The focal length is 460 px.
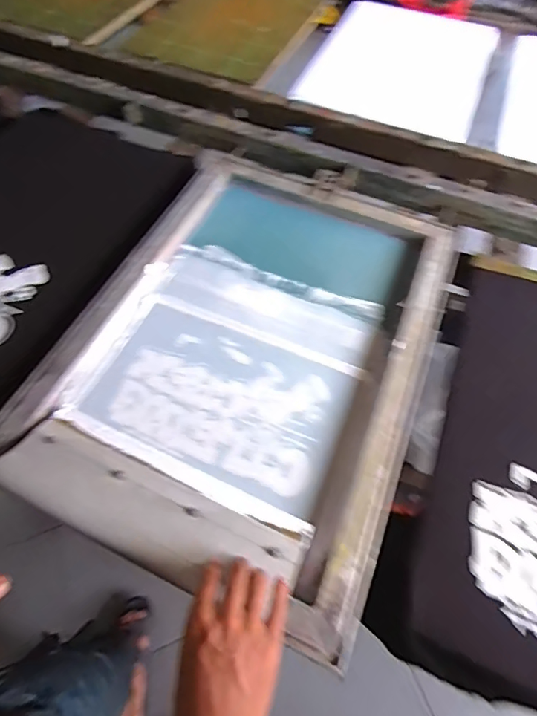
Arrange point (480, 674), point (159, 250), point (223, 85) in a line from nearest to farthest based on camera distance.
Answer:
point (480, 674), point (159, 250), point (223, 85)

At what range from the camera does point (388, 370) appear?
0.661 metres

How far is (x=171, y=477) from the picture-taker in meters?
0.579

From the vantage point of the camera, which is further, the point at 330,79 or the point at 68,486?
the point at 330,79

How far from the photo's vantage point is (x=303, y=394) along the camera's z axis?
2.181ft

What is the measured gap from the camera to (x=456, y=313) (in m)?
0.781

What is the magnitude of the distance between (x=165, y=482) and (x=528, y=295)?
0.633 meters

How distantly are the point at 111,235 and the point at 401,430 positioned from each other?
811mm

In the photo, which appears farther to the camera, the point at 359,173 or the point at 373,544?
the point at 359,173

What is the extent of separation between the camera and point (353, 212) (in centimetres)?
84.1

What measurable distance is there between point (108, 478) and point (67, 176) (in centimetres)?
74.6

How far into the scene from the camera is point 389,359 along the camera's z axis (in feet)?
2.195

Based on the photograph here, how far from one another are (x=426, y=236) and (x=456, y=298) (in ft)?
0.406

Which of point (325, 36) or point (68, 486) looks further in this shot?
point (325, 36)

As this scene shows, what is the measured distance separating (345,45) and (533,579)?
142.4cm

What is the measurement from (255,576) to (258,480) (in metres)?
0.152

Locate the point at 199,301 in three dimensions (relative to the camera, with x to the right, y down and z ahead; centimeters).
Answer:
(-11.1, -9.4, 73.2)

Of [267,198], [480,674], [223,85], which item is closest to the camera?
[480,674]

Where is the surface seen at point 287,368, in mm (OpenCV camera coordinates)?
(27, 11, 682)

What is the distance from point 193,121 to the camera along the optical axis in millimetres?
928

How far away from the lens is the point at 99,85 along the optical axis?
0.997 m

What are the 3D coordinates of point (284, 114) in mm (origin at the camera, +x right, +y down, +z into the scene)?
(38, -567, 1017)

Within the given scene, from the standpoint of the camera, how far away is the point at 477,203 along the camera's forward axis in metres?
0.851
